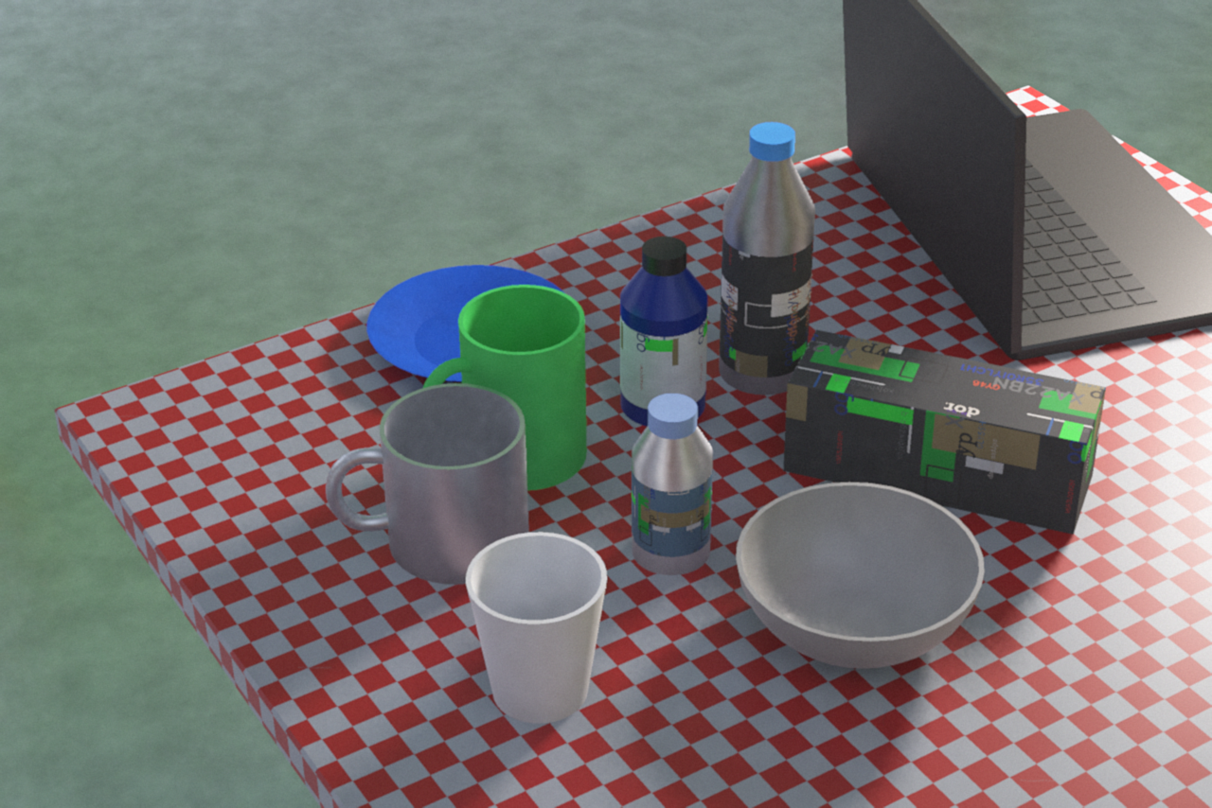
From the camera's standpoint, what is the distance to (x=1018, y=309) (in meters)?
1.536

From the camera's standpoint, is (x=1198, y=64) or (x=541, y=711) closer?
(x=541, y=711)

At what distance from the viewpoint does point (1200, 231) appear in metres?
1.685

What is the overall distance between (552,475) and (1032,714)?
359 mm

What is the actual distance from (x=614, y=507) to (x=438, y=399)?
0.455ft

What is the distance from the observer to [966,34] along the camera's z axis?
3.480 meters

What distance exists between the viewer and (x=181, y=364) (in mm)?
2749

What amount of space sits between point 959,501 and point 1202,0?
238.7 centimetres

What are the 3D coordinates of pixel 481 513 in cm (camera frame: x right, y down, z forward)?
(-7.7, 6.7, 134.3)

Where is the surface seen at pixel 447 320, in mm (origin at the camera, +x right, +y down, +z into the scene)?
(-117, -62, 1607)

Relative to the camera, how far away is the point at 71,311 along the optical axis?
9.348 ft

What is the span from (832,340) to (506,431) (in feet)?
0.764

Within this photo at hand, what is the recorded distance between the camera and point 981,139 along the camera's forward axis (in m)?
1.510

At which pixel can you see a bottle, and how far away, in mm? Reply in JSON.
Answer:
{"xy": [662, 330], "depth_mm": 1456}

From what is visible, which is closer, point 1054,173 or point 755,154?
point 755,154

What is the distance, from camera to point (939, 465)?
4.636 ft

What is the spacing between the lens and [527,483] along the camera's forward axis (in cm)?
144.5

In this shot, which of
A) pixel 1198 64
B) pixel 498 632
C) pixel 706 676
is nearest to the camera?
pixel 498 632
